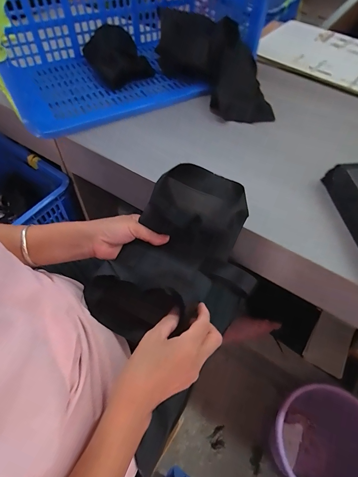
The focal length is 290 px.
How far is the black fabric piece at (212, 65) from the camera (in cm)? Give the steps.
Endpoints: (159, 8), (274, 120)
Actual size ~ 39.9 cm
Size in the image = sqrt((274 - 159)**2 + (120 - 8)**2) = 161 px
Depth = focal length * actual size / size in the image = 290 * 39.9 / 161 = 71.9 cm
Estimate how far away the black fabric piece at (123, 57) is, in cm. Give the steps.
Endpoints: (102, 24), (141, 80)
Actual size ~ 18.0 cm
Size in the image = sqrt((141 - 102)**2 + (80 - 24)**2) = 68 px
Depth = focal length * actual size / size in the image = 290 * 18.0 / 68 = 76.8 cm
